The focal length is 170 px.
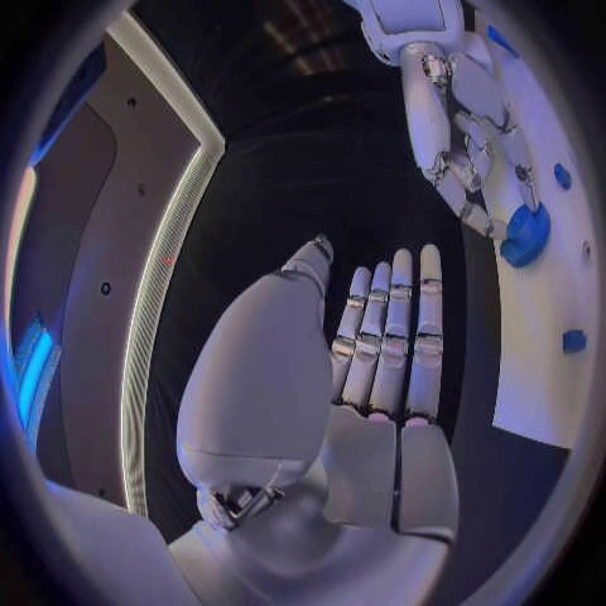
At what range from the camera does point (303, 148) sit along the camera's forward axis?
0.820 m

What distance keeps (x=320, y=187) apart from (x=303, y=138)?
1.334 ft

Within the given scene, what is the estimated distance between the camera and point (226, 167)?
44.16 inches

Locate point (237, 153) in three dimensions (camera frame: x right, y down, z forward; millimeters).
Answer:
(-552, -968, 1122)

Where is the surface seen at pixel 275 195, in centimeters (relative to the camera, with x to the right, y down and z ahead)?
(-15.2, -43.1, 78.6)

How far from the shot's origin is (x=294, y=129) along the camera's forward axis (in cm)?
90.7

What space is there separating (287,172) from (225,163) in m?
0.780

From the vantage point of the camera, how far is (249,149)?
1063 mm

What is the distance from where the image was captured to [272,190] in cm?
80.8

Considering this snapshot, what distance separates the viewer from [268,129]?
1.033 m

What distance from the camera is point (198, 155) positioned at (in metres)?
1.100

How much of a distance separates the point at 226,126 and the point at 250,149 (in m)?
0.441

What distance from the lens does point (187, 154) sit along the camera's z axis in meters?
1.031

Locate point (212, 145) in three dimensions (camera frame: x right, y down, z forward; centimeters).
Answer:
(-84.5, -113.5, 116.1)

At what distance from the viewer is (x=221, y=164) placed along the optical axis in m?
1.190
